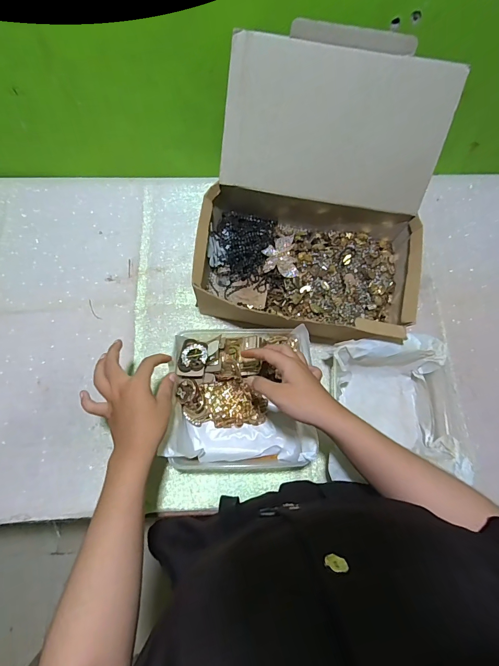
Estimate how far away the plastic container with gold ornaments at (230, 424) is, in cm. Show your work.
Edges: (160, 453), (317, 452)
Physical span ≈ 23.2 cm
Apparent span = √((317 − 160)² + (453 − 452)²) = 157 px
Focal length ≈ 350 px
Depth = focal length × physical span ÷ apparent span = 350 × 23.2 ÷ 157 = 51.7 cm
